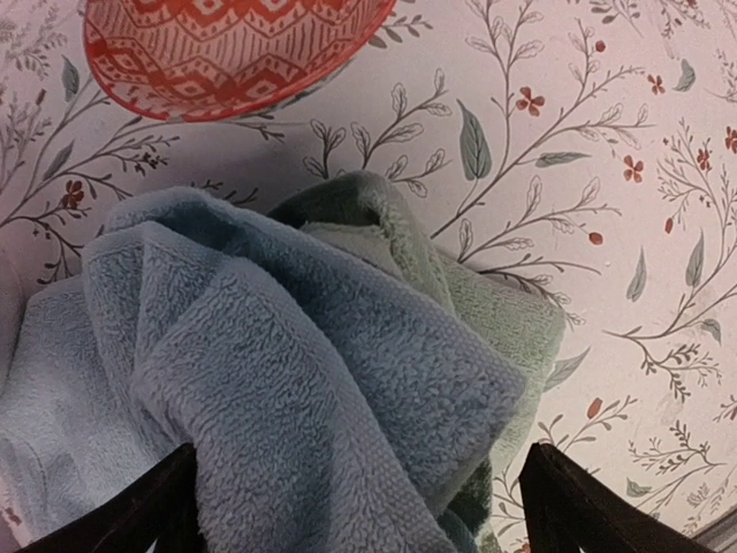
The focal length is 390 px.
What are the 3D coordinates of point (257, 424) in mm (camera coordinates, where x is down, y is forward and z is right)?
(35, 83, -25)

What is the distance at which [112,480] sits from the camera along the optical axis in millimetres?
123

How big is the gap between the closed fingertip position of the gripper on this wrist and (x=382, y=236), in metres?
0.062

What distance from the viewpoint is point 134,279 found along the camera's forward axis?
0.114m

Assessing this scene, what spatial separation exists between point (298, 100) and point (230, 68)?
3.3 centimetres

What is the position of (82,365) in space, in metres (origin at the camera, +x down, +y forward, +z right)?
(0.038, 0.125, -0.112)

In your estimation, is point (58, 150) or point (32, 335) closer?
point (32, 335)

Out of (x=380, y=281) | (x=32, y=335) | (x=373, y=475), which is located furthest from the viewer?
(x=32, y=335)

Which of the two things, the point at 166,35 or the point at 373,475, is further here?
the point at 166,35

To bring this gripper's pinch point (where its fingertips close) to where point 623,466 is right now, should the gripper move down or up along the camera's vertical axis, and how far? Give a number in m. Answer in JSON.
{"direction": "down", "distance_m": 0.058}

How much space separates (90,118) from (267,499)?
0.627ft

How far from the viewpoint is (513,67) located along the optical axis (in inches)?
6.01

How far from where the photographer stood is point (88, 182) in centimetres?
15.8

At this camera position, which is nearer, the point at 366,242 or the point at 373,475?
the point at 373,475

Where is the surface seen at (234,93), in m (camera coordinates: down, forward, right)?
(-0.069, 0.137, -0.051)

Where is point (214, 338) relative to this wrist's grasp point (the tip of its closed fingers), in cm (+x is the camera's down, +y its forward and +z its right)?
(-3.4, 0.2, -3.9)

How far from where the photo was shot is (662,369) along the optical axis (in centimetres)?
16.4

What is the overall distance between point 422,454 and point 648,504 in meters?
0.221

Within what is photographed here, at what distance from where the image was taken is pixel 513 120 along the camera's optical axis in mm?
155

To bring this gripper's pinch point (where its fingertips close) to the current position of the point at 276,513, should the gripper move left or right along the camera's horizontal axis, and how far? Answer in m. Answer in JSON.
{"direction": "left", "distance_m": 0.020}

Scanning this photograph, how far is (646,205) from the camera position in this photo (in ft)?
0.516

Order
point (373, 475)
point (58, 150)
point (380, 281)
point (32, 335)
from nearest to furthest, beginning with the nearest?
point (373, 475) → point (380, 281) → point (32, 335) → point (58, 150)

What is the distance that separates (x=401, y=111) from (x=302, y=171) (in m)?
0.049

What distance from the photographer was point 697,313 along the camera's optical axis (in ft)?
0.531

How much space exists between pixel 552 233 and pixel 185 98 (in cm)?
16.0

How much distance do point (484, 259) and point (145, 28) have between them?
174 mm

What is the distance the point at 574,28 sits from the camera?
15.0 cm
